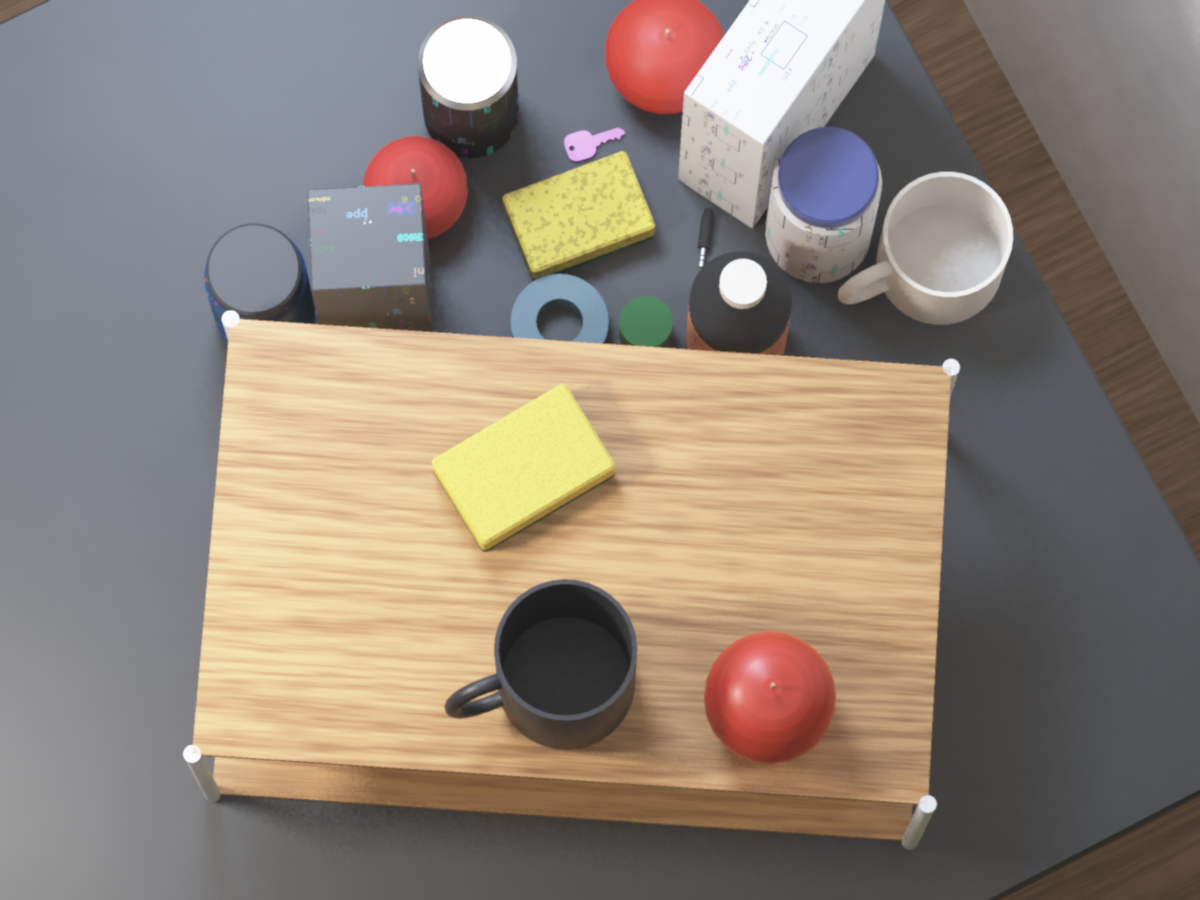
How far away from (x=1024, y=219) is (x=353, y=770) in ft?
3.281

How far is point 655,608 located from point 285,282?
335mm

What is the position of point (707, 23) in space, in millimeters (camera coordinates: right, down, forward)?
(73, -290, 3213)

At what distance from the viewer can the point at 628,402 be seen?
304.9 cm

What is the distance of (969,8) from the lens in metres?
3.949

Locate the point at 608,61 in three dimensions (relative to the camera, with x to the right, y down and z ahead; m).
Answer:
(0.006, -0.265, 3.227)

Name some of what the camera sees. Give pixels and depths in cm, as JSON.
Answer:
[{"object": "cylinder", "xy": [646, 323], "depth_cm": 320.0}, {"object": "sponge", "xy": [579, 216], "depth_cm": 322.2}]

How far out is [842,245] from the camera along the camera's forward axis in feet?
10.327

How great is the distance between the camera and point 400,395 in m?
3.049

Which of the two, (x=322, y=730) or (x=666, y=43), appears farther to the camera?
(x=666, y=43)

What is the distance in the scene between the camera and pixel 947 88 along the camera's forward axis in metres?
3.940

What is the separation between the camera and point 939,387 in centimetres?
305.1

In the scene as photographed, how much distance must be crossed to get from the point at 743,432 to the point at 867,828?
0.298 meters

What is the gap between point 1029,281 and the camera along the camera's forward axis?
10.639 feet

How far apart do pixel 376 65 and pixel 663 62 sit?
21.2 centimetres

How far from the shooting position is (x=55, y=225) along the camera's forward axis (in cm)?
324.9
